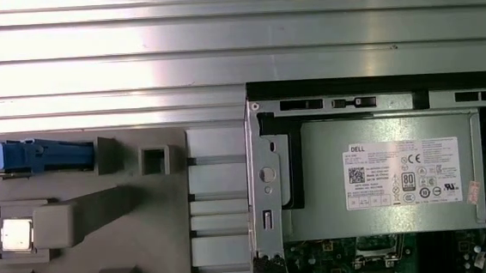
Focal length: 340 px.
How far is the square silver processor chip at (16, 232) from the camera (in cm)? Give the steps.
Actual size ≈ 3.3 cm
Edge pixels: (16, 219), (16, 251)
Size in pixels = 251 − 219 = 32 px
Depth = focal length × actual size / size in pixels = 340 × 3.3 / 32 = 35.1 cm
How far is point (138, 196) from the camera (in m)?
0.367
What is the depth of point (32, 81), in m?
0.374
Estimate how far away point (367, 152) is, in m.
0.220
